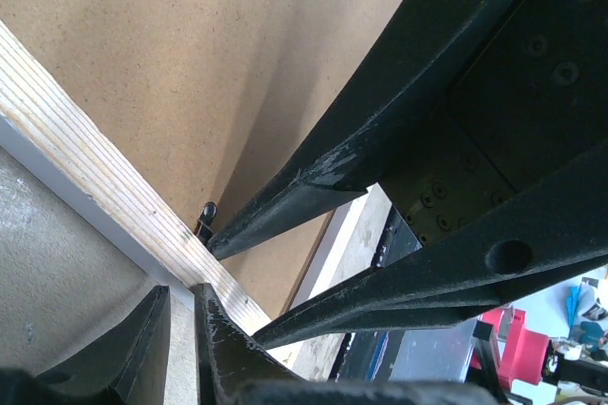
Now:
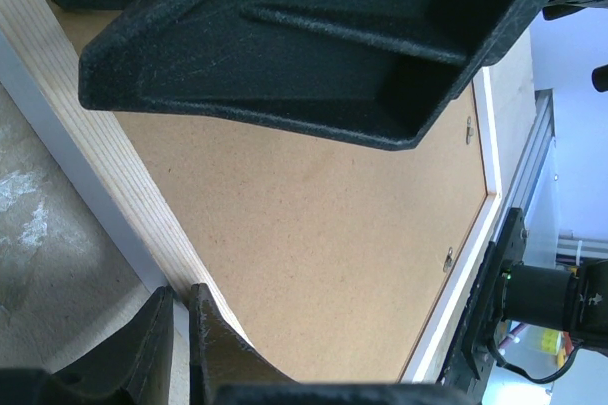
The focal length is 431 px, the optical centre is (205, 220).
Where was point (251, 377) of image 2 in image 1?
on the gripper
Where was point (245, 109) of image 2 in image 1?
moved
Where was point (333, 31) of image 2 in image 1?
moved
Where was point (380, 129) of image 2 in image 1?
moved
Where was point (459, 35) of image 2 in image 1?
moved
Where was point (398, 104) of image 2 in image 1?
moved
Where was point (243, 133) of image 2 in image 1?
out of view
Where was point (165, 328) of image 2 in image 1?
on the gripper
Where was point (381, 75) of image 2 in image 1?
moved
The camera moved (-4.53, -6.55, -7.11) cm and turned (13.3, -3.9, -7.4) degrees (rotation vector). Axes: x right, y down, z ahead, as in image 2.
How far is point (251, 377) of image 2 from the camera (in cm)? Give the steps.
Match in image 1: it moves with the camera, so can't triangulate
Depth ≈ 3.2 cm
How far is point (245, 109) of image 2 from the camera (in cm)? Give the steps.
Match in image 1: it moved, so can't triangulate
Depth ≈ 9.6 cm
